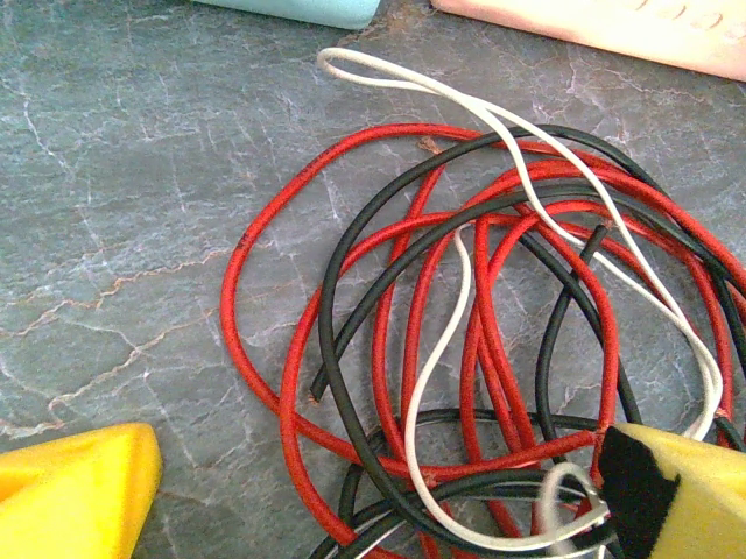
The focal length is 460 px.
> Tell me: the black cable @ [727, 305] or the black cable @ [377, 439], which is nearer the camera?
the black cable @ [377, 439]
